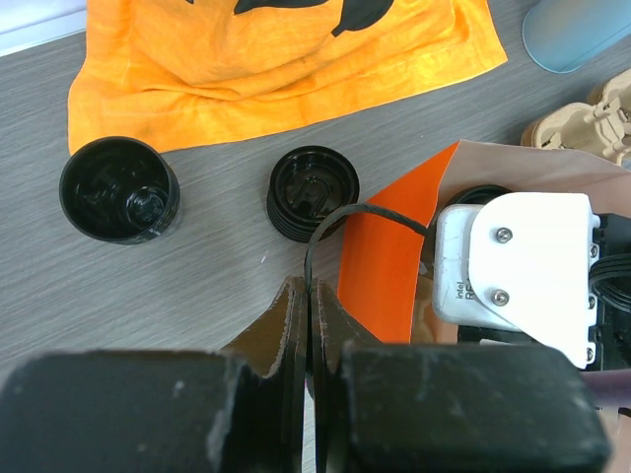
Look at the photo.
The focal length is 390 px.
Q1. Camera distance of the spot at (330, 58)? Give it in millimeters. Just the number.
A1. 401

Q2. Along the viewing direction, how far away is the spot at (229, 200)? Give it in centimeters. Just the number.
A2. 45.2

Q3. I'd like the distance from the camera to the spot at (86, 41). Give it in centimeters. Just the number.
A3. 42.3

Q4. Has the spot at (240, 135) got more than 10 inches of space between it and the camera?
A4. Yep.

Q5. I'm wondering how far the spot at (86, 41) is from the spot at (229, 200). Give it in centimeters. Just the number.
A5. 23.3

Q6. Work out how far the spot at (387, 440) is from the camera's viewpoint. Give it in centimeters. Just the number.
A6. 3.0

